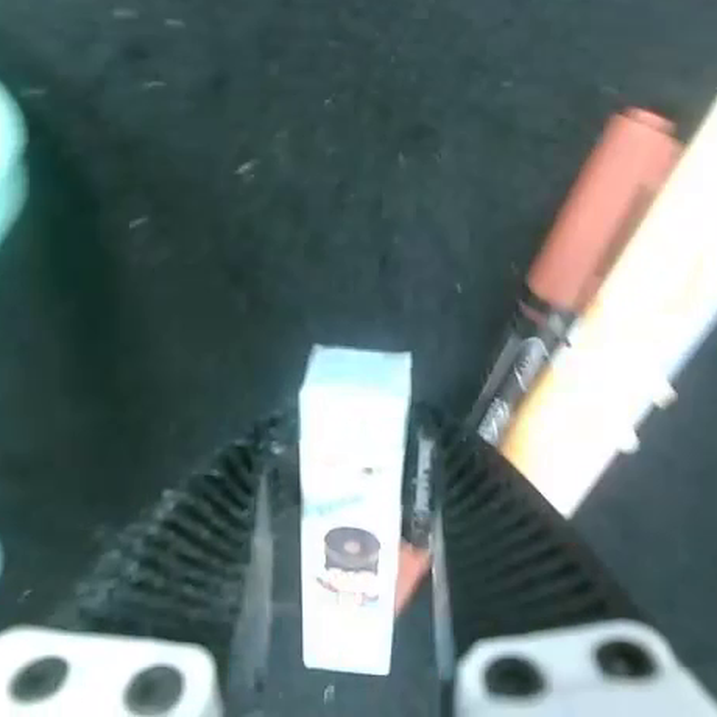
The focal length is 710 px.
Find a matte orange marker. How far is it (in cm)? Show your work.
Position in the image: (630, 162)
Endpoints: (537, 258), (594, 290)
Size in the image = √((594 - 537)² + (290 - 258)²) = 65 px
True size ≈ 1.3 cm
Depth = focal length · true size / size in the image = 710 · 1.3 / 65 = 14.2 cm
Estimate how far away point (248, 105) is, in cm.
14.5
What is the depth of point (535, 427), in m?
0.159
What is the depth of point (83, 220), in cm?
15.5
